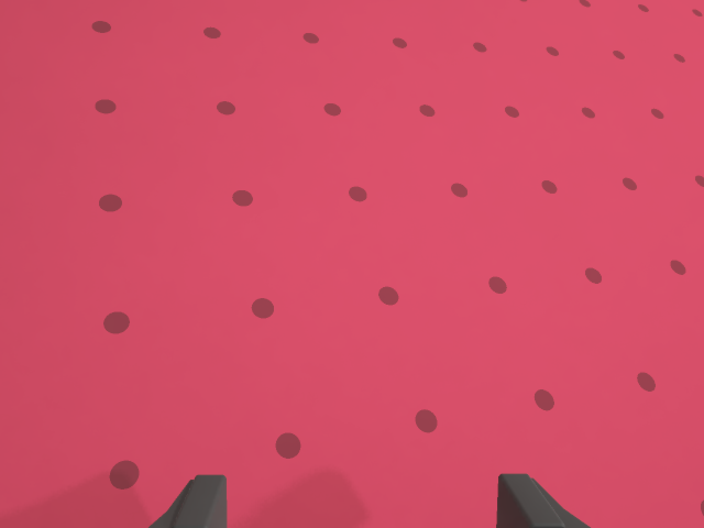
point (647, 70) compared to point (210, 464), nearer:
Point (210, 464).
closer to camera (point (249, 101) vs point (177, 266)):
Point (177, 266).
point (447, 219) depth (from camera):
10 inches.
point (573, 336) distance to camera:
10 inches.
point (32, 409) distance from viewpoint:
7 inches.
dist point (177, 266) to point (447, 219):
5 inches.
